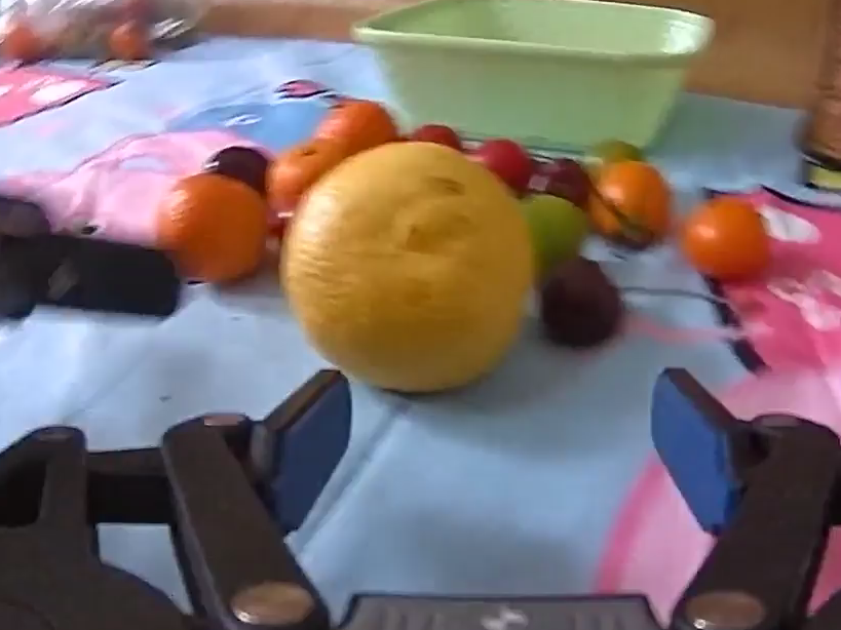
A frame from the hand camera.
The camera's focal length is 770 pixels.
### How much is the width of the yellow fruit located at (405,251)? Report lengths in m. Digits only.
0.061

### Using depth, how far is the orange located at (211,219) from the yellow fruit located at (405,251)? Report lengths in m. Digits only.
0.093

